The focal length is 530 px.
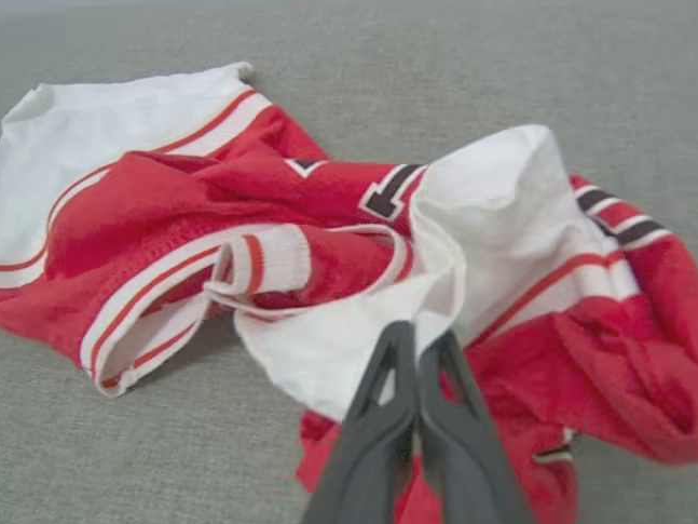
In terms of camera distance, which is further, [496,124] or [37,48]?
[37,48]

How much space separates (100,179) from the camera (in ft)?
0.74

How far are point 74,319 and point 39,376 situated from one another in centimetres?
3.7

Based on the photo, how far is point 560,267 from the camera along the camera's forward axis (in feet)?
0.44

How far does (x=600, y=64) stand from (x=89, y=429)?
29.7 cm

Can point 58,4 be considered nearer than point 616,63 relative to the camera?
No

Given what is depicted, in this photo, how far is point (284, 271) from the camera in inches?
6.02

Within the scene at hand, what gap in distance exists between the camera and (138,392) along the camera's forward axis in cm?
21.3

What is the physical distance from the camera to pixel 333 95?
11.48 inches

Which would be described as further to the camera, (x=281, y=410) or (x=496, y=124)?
(x=496, y=124)

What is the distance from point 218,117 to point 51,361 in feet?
0.44

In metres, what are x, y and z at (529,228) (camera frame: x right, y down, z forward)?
(0.047, -0.009, 0.133)

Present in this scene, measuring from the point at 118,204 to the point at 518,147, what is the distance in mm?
152

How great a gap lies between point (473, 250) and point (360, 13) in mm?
263

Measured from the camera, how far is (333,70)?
306 mm

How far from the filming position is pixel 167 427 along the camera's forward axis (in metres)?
0.20

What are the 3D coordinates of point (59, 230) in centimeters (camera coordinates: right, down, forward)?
(-11.5, -1.2, 22.4)

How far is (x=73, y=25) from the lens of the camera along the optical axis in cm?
40.0

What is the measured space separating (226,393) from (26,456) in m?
0.08

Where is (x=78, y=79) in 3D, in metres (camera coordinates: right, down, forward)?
(-0.165, -0.111, 0.348)

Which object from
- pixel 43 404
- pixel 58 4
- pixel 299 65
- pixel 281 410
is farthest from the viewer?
pixel 58 4

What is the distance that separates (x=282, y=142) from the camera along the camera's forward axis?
0.26m

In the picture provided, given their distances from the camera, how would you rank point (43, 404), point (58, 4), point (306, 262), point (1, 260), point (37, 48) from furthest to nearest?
1. point (58, 4)
2. point (37, 48)
3. point (1, 260)
4. point (43, 404)
5. point (306, 262)
